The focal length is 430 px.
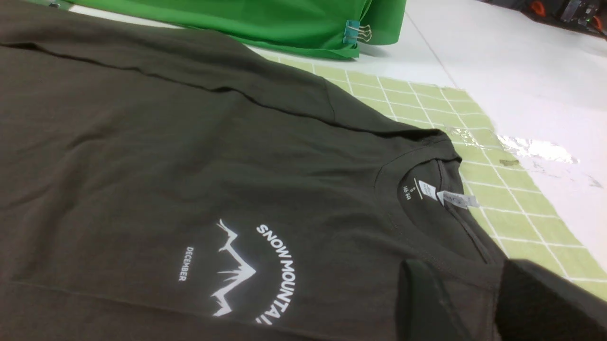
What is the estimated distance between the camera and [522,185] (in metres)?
0.472

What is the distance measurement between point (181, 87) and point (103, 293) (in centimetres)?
25.8

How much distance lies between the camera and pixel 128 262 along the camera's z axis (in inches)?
10.50

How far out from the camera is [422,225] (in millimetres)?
361

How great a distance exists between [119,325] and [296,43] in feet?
1.722

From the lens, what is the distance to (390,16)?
2.323 ft

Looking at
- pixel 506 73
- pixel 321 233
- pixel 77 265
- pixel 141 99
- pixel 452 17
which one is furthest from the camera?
pixel 452 17

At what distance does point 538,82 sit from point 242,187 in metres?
0.680

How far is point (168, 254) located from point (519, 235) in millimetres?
305

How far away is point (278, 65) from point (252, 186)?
0.762ft

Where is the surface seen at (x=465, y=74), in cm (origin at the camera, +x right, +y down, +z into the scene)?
(26.2, -17.8, 73.8)

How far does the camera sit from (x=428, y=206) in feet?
1.244

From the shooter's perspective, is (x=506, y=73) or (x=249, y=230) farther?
(x=506, y=73)

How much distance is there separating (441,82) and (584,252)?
1.223 ft

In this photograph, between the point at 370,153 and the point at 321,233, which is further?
the point at 370,153

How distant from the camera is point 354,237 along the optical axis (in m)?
0.333

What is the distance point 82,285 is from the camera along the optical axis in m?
0.248

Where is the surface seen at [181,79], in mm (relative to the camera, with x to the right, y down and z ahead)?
(-140, -106, 460)

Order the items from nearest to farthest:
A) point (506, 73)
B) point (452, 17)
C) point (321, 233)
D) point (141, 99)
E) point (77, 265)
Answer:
point (77, 265), point (321, 233), point (141, 99), point (506, 73), point (452, 17)

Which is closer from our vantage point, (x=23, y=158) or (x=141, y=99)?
(x=23, y=158)

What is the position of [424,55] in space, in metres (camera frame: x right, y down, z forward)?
(0.205, -0.224, 0.787)

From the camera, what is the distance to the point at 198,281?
26.8 centimetres

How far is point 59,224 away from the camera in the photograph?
0.910 ft
